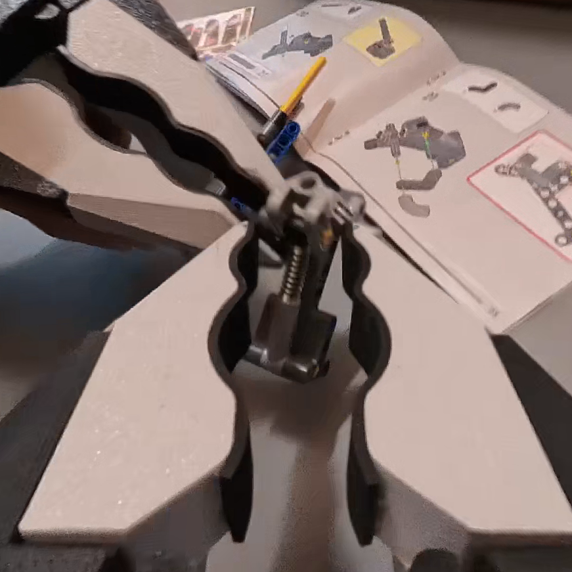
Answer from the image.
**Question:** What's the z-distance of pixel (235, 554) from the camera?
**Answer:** Roughly 0.172 meters.

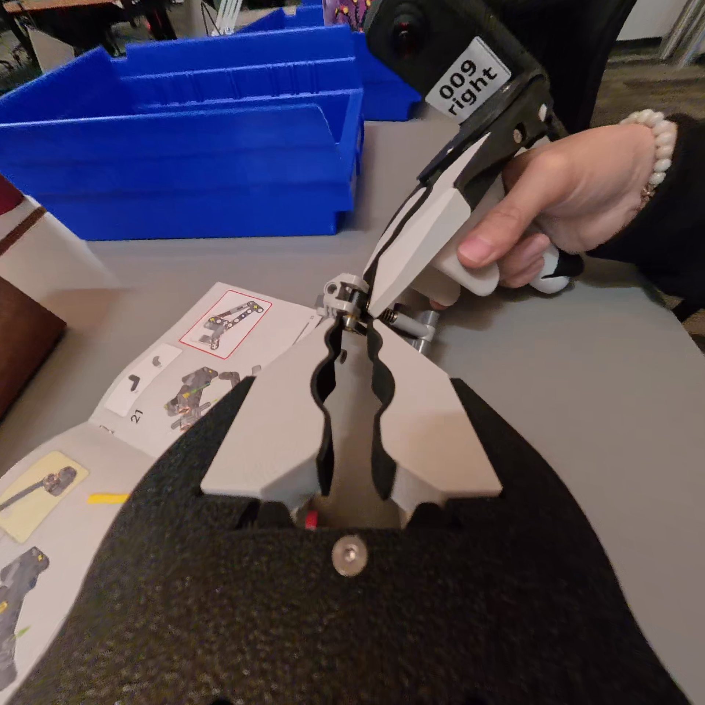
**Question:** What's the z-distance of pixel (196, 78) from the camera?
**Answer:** Roughly 0.336 meters.

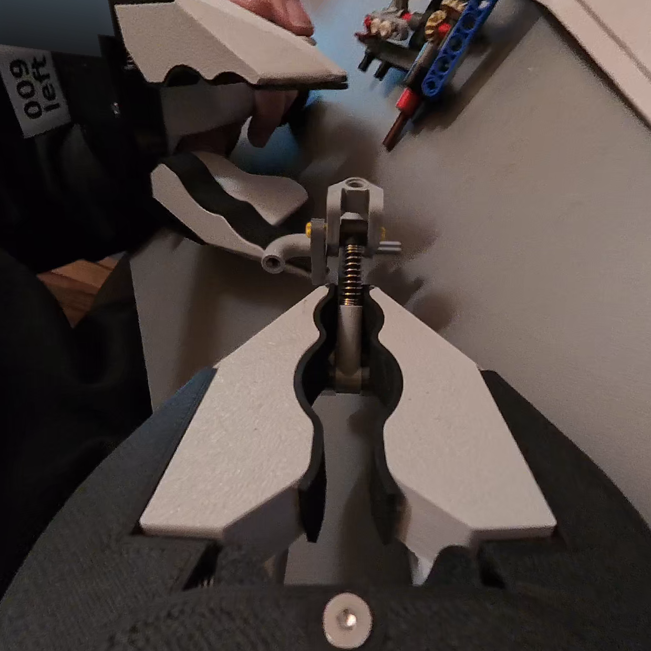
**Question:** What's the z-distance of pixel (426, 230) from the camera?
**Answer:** Roughly 0.164 meters.

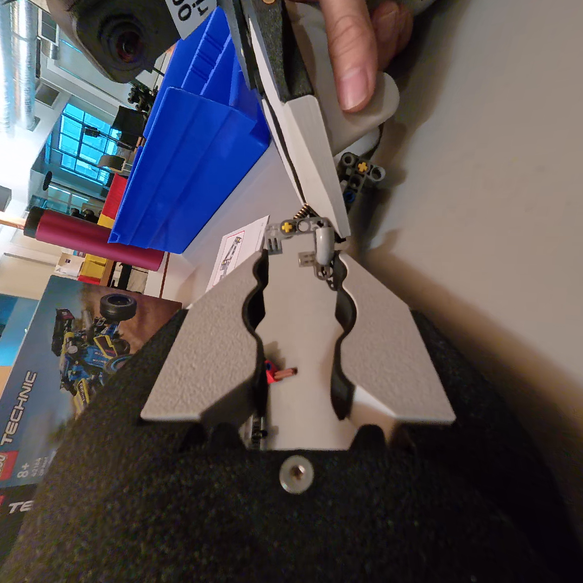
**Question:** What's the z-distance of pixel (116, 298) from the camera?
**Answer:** Roughly 0.337 meters.

